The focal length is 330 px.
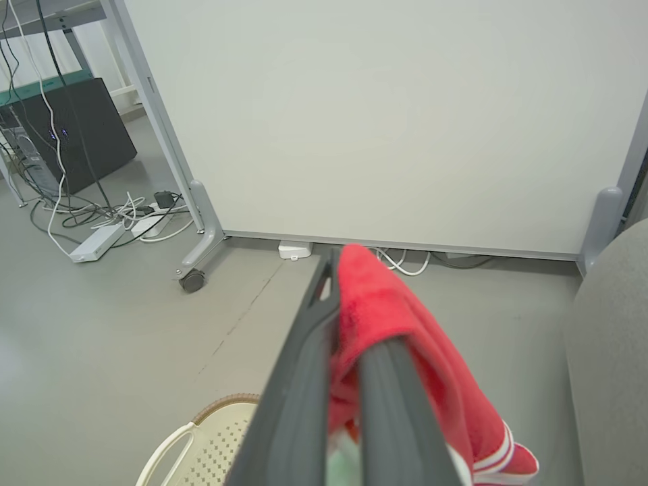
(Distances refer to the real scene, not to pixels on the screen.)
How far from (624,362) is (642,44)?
479mm

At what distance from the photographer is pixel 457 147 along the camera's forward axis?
628 mm

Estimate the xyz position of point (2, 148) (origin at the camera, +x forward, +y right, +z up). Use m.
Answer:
(1.677, -1.616, 0.477)

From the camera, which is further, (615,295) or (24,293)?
(24,293)

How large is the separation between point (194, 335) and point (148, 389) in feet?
0.46

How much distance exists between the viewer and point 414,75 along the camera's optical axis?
22.80 inches

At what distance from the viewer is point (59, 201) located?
66.13 inches

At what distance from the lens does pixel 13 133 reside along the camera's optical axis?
158.8cm

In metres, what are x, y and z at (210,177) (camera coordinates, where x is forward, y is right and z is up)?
(0.902, -0.305, 0.177)

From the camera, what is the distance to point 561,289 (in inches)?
27.60

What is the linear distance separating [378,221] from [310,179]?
192mm

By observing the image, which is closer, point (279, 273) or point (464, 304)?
point (464, 304)

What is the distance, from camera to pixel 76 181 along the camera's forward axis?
1.75 metres

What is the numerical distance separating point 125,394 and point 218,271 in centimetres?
38.2

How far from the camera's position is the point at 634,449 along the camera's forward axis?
250 millimetres

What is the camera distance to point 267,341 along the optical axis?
2.417 ft

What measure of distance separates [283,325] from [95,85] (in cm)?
196.4

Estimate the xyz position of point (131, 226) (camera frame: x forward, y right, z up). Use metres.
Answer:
(1.304, -0.741, 0.064)

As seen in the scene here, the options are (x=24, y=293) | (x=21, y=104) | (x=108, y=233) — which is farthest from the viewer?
(x=21, y=104)

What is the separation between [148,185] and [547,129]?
5.663 feet

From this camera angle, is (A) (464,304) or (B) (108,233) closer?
(A) (464,304)

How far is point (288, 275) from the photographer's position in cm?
90.7

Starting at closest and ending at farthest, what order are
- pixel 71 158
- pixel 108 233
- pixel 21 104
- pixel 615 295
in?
pixel 615 295, pixel 108 233, pixel 21 104, pixel 71 158
